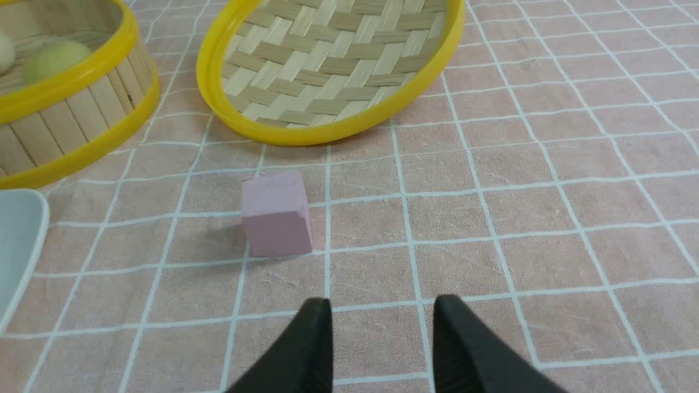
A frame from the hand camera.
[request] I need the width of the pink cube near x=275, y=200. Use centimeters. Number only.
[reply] 3.5
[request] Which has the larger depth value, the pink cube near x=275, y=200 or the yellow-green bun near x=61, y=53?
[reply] yellow-green bun
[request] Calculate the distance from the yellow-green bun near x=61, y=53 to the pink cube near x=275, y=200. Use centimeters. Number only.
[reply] 27.0
